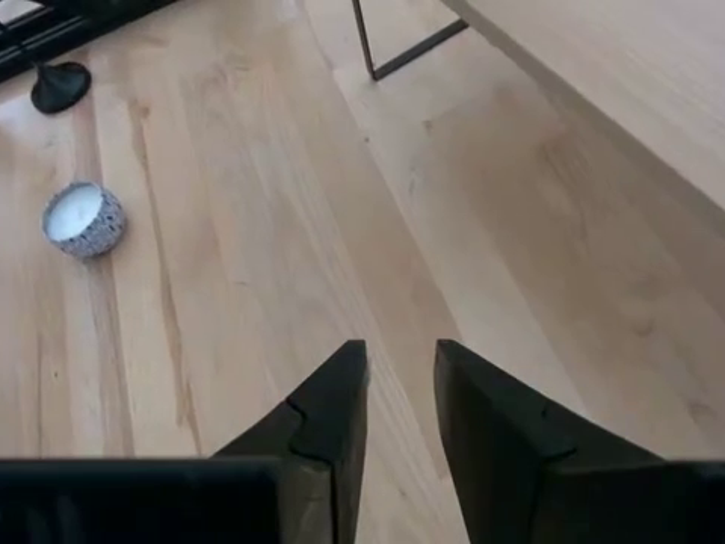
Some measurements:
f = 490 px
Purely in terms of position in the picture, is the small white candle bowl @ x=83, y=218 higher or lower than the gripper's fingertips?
Higher.
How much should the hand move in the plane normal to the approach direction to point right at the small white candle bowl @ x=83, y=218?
Left by 225 mm, then down by 38 mm.
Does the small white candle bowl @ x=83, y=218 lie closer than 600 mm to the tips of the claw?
Yes.
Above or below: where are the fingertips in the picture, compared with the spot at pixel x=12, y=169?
Below.
